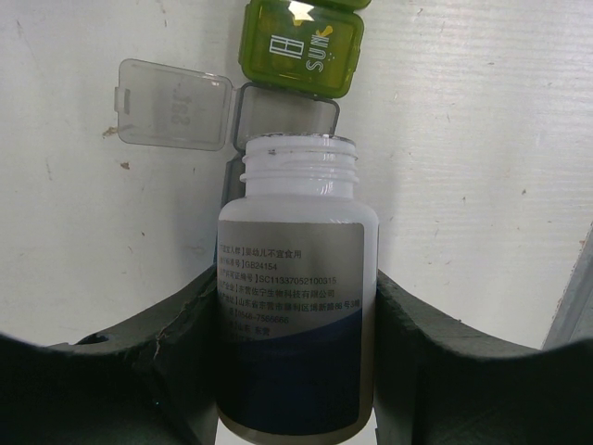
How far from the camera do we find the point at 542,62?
0.151 m

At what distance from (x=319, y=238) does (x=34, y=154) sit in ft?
0.491

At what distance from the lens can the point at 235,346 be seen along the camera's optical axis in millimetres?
100

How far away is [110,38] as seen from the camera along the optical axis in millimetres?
146

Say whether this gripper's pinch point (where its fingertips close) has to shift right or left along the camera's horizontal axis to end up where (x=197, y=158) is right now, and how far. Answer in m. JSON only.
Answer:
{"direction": "left", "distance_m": 0.046}

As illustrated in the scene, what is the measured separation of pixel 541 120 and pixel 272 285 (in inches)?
5.80

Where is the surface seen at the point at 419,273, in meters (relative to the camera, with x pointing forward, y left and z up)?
(0.194, -0.065, -0.025)

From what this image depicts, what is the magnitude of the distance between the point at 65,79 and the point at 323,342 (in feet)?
0.497

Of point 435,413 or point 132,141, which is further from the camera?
point 132,141

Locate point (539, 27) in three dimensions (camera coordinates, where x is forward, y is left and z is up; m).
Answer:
(0.146, -0.099, 0.081)

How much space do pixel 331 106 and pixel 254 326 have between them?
0.088m

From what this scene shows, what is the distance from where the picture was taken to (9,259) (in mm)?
188

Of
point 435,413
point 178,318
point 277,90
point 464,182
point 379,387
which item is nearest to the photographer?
point 435,413

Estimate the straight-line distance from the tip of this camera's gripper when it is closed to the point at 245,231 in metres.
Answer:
0.055

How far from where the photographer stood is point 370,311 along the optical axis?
0.346 ft

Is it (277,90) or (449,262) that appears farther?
(449,262)

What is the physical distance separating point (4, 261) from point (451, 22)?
0.243 meters

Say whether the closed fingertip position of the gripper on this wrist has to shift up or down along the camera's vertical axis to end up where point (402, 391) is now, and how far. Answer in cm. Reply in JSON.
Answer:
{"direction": "down", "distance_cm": 2.0}

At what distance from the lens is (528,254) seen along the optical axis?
190mm

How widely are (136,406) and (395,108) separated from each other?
0.145 metres

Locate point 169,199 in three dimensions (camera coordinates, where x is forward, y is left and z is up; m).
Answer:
(0.175, 0.062, 0.013)

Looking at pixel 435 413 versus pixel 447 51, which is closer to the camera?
pixel 435 413

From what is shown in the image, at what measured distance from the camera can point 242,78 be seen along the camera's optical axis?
0.153 meters

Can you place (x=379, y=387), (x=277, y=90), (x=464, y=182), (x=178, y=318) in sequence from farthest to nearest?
(x=464, y=182), (x=277, y=90), (x=379, y=387), (x=178, y=318)

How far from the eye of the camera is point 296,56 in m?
0.127

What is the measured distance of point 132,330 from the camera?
7.9 cm

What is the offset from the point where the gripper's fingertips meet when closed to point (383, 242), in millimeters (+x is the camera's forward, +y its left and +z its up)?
(37, -44, 10)
